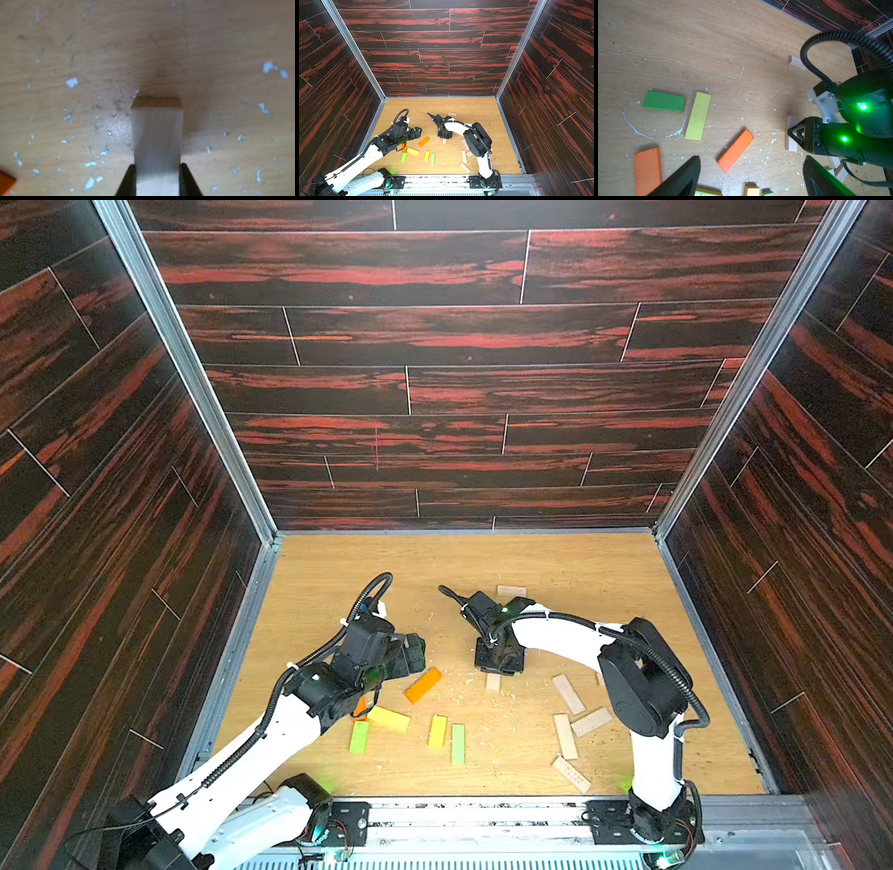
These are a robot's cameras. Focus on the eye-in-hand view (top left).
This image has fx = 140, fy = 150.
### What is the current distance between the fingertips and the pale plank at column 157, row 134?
0.031 metres

